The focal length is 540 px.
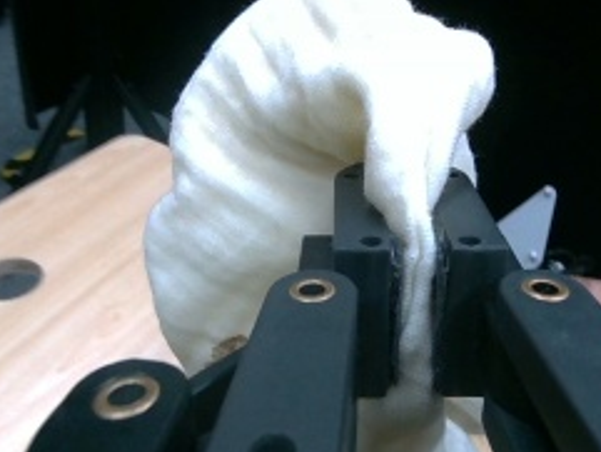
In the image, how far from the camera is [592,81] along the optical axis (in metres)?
0.686

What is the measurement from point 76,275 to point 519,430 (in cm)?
47.4

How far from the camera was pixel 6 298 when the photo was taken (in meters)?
0.462

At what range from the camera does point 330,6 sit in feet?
0.363

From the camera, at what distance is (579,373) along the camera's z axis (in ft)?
0.186

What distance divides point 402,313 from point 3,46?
2639mm

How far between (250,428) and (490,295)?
1.73 inches

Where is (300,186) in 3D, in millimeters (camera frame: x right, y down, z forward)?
(0, -9, 122)

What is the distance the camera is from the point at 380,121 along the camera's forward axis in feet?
0.299

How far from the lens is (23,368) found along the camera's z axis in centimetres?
41.5

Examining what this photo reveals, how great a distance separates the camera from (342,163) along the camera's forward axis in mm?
117

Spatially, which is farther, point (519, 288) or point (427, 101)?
point (427, 101)

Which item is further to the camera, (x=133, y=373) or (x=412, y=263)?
(x=412, y=263)

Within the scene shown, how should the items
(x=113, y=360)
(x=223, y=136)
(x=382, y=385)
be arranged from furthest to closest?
(x=113, y=360), (x=223, y=136), (x=382, y=385)

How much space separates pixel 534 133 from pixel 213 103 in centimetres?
73.6

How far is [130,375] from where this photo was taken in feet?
0.214

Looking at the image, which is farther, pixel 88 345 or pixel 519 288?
pixel 88 345

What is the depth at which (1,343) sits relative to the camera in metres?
0.430

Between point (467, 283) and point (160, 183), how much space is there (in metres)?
0.559

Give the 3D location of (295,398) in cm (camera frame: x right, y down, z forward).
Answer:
(0.0, 1.8, 5.7)

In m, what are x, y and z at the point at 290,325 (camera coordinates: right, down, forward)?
(-0.001, 0.012, 0.069)

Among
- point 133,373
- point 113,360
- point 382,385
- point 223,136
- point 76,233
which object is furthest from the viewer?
point 76,233

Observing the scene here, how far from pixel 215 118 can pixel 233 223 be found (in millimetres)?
25
